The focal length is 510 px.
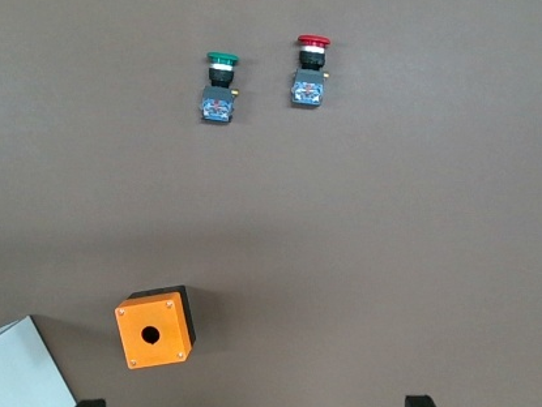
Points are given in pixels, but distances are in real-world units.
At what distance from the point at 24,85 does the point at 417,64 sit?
0.482m

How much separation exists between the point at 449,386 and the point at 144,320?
1.334 feet

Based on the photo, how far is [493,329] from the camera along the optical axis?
0.641 m

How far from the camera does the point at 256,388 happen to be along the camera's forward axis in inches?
26.40

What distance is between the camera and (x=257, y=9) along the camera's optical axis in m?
0.610

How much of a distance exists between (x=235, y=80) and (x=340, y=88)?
12.7cm

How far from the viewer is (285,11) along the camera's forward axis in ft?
1.996

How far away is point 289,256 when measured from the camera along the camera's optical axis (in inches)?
25.41

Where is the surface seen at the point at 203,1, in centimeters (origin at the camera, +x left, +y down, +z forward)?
(8.0, -24.0, 61.3)

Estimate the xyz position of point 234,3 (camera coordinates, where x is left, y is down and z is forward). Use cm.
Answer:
(4.3, -23.8, 61.1)

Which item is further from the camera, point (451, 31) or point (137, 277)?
point (137, 277)

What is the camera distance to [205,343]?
66.7 cm

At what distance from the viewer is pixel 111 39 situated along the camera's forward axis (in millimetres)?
625

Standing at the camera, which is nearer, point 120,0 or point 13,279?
point 120,0

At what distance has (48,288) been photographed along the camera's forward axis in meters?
0.669

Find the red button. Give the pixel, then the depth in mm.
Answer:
(312, 71), 594 mm

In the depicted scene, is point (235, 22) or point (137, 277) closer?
point (235, 22)

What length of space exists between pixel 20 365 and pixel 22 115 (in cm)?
30.7
